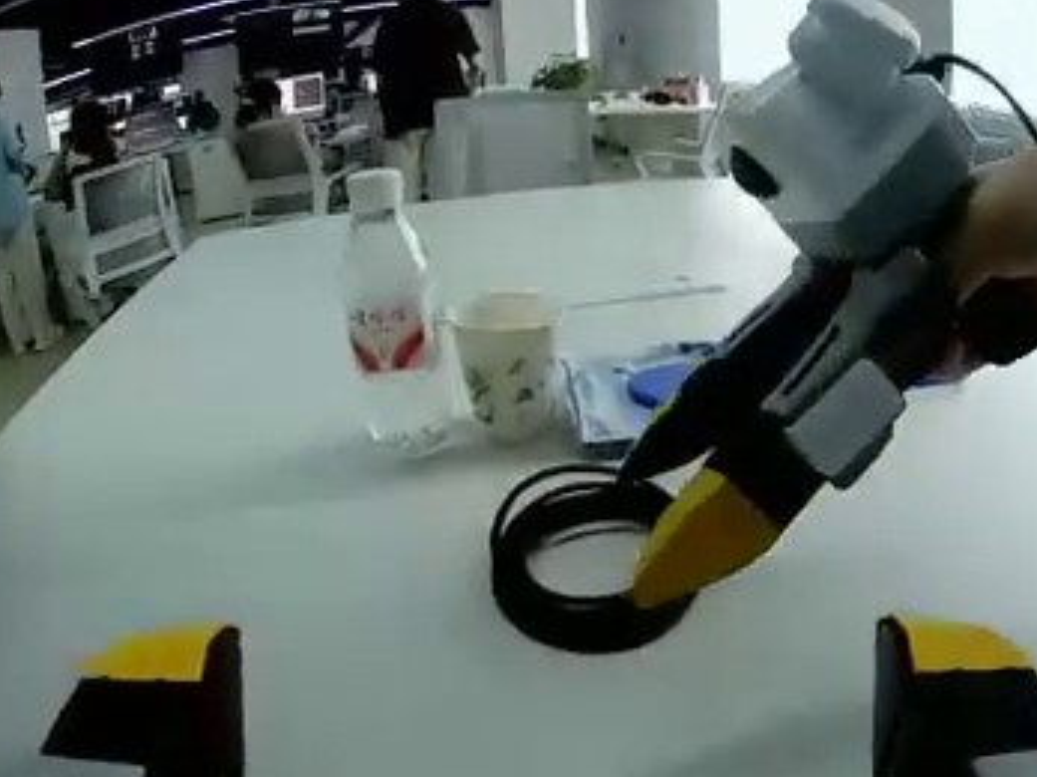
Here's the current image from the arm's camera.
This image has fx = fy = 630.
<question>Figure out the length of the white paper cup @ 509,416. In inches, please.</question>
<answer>It's about 4 inches long.</answer>
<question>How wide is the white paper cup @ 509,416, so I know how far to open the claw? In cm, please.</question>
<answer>Best guess: 6 centimeters.</answer>
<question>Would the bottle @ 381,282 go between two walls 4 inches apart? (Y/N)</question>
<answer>Y.</answer>
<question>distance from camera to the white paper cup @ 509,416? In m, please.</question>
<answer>Somewhere near 0.39 meters.</answer>
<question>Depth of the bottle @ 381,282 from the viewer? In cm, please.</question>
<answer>The bottle @ 381,282 sits about 34 centimeters away.</answer>
